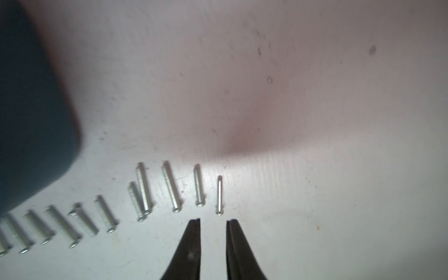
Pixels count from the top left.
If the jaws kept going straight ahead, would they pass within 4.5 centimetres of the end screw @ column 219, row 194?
yes
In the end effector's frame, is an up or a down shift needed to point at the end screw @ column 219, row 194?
down
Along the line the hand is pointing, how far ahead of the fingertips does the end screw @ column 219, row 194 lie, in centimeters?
roughly 5.2 centimetres
